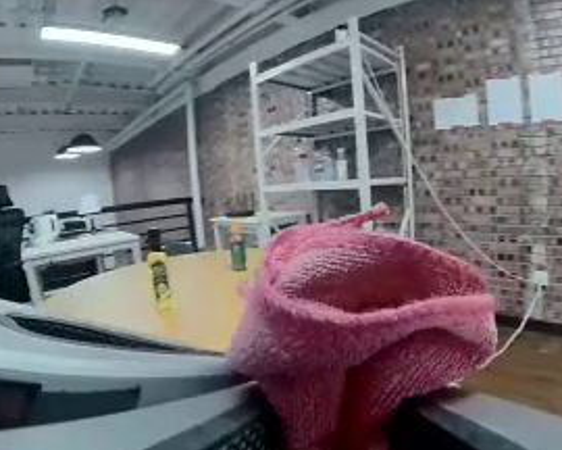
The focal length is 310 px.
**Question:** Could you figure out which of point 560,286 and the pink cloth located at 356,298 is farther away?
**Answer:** point 560,286

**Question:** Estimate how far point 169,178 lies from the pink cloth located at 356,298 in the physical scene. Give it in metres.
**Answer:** 5.59 m

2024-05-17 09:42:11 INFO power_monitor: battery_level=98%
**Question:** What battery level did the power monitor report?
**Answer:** 98%

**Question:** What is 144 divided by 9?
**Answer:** 16

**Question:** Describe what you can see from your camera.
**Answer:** A pink cloth is bunched up close to the camera, between the gripper's jaws. Behind it is a yellowish table with a couple of bottles on it, and further back are a metal shelving unit, a brick wall with papers on it, and a white desk. A long ceiling light and dark pendant lamps hang overhead.

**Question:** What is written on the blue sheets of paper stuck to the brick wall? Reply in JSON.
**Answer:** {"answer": null, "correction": "The sheets on the brick wall are white, not blue, and no writing can be made out on them."}

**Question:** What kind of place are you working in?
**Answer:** You're in an indoor workspace that looks like an office or workshop.

